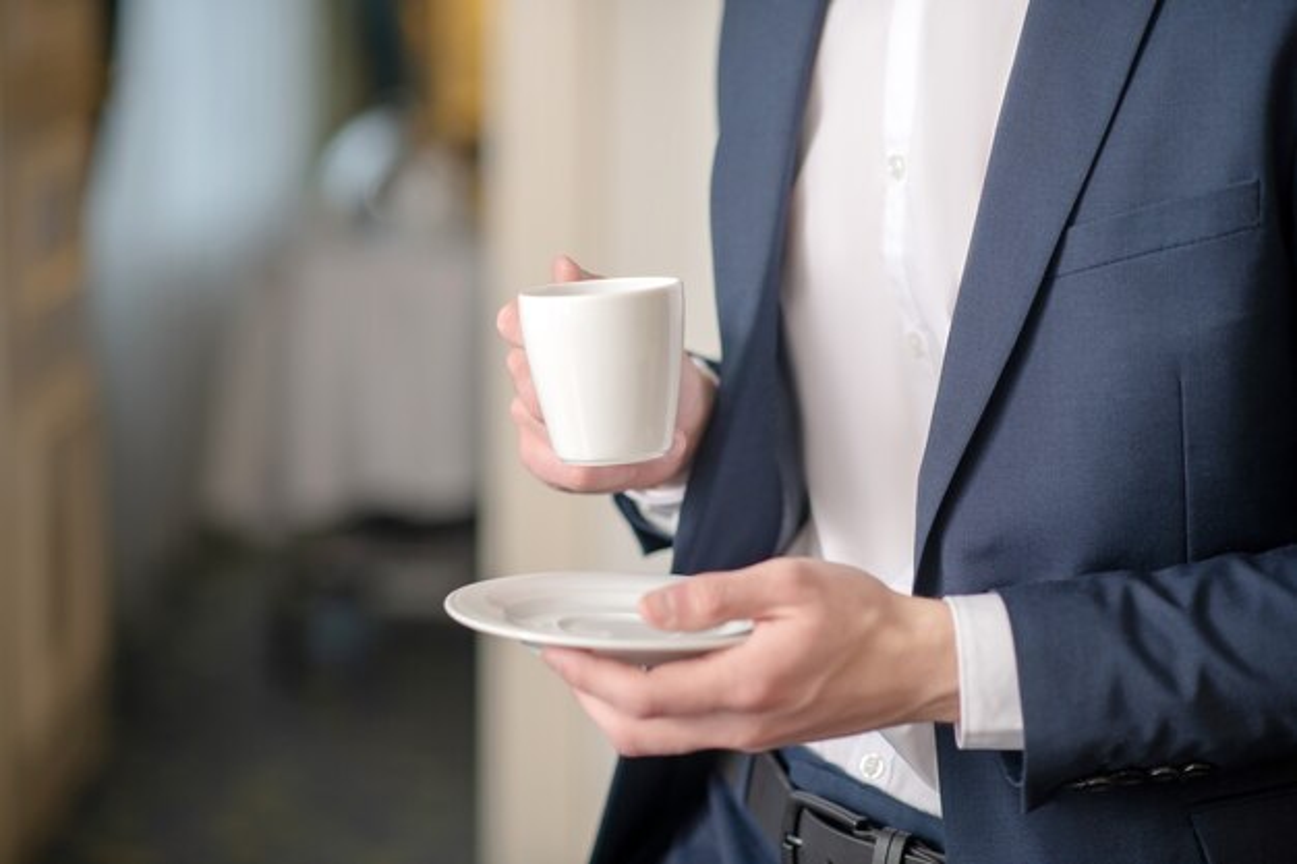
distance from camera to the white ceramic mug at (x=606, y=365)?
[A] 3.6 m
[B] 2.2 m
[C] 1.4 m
C
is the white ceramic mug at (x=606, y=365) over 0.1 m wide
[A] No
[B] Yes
A
